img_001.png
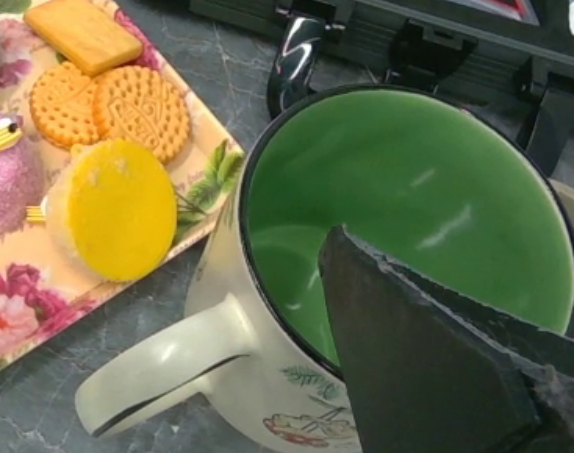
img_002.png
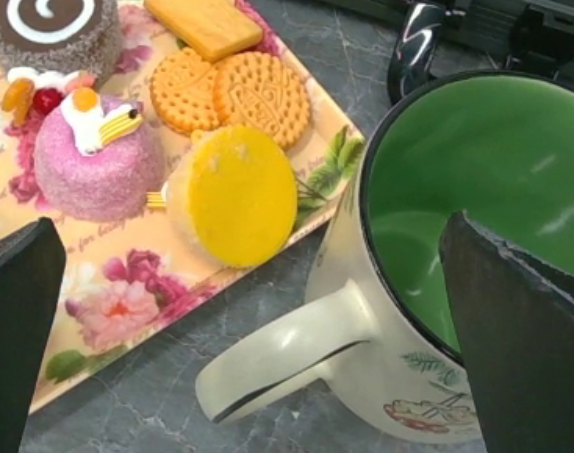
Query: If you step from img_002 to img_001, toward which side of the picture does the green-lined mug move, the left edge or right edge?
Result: Left edge
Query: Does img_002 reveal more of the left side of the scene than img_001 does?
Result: Yes
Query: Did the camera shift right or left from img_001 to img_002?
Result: Left
